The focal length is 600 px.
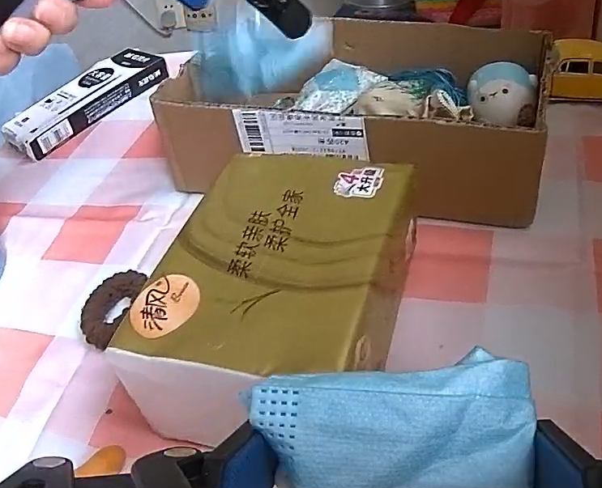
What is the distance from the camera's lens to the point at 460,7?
3.425 feet

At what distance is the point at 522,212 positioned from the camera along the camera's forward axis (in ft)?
1.016

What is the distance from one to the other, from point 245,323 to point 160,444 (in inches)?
3.20

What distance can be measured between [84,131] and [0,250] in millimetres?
160

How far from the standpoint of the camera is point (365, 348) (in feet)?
0.717

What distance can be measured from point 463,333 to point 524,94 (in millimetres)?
171

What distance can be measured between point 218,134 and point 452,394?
26.0 cm

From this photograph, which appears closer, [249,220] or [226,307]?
[226,307]

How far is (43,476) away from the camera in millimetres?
81

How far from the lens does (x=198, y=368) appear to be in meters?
0.207

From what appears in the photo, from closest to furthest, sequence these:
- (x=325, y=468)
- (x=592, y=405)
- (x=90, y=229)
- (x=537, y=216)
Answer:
(x=325, y=468) → (x=592, y=405) → (x=537, y=216) → (x=90, y=229)

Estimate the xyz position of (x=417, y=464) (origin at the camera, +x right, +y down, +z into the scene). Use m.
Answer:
(0.023, 0.044, 0.114)

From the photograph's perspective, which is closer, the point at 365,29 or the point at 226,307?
the point at 226,307

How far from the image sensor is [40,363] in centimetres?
30.2

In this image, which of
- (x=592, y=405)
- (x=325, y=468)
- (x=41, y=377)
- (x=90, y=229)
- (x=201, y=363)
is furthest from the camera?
(x=90, y=229)

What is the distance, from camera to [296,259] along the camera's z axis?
9.34 inches

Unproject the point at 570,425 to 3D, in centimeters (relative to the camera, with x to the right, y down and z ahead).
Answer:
(11.0, 7.5, 22.3)

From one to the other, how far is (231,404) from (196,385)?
14 mm

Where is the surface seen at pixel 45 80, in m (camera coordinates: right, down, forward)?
(-0.432, -0.272, 0.918)

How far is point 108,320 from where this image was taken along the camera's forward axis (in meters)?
0.310

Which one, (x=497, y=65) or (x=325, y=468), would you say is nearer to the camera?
(x=325, y=468)

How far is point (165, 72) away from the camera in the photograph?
1.789ft

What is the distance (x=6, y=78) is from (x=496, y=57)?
79.1cm
